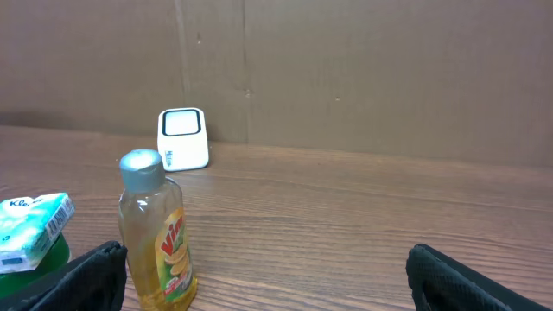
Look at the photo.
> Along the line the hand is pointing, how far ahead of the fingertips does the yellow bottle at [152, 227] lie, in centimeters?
10.8
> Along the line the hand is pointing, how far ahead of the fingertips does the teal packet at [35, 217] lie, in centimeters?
11.5
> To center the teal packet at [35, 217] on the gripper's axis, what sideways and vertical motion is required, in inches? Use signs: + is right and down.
[-7.9, 2.9]
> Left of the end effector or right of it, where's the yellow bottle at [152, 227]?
left
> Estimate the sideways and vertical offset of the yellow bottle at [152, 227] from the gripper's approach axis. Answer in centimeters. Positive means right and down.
[-9.9, 7.6]
